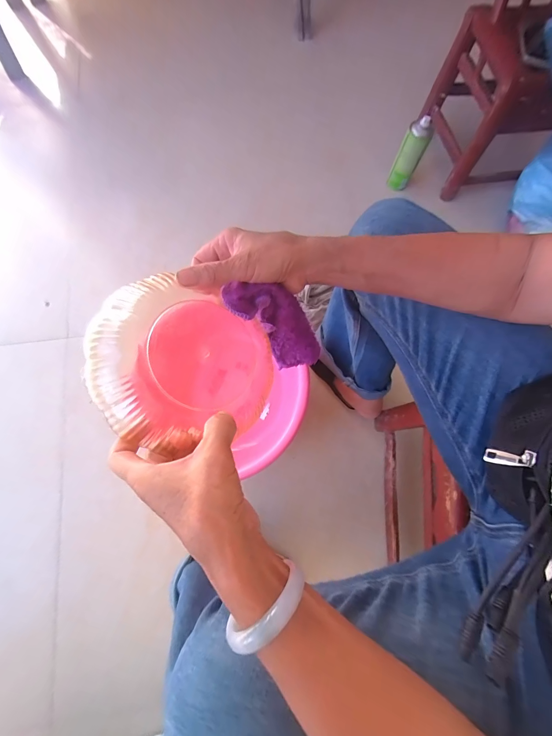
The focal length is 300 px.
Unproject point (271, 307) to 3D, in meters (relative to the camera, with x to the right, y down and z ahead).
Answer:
(-0.005, -0.062, 0.308)

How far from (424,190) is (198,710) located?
1.121 meters

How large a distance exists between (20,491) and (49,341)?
0.357m

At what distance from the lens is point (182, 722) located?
0.633 feet

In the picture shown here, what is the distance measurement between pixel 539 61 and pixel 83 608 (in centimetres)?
148.3

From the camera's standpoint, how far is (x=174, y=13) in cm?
104.8

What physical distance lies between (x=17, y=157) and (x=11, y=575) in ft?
4.231

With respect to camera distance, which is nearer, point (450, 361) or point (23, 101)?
point (450, 361)

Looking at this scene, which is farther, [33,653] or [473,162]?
[473,162]

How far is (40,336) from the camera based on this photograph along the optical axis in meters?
0.763

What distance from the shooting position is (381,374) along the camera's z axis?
566 millimetres

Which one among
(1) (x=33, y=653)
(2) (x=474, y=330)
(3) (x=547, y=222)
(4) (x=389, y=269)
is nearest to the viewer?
(4) (x=389, y=269)

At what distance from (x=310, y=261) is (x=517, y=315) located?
0.218 m

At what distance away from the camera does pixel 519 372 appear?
0.326 m

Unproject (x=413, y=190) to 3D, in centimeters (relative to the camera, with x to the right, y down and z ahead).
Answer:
(40.7, -52.5, 88.3)

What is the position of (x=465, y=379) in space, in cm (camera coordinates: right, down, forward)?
(22.0, 1.4, 34.7)

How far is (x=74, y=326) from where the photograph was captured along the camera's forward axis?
2.541ft

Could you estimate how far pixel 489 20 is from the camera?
65.5cm

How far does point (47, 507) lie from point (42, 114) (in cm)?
132.2

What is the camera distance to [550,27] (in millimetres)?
562

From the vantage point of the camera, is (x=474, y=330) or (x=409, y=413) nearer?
(x=474, y=330)

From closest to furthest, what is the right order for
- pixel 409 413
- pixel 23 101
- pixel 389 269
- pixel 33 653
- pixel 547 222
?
pixel 389 269 < pixel 409 413 < pixel 33 653 < pixel 547 222 < pixel 23 101

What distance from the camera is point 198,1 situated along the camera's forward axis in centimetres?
101.3
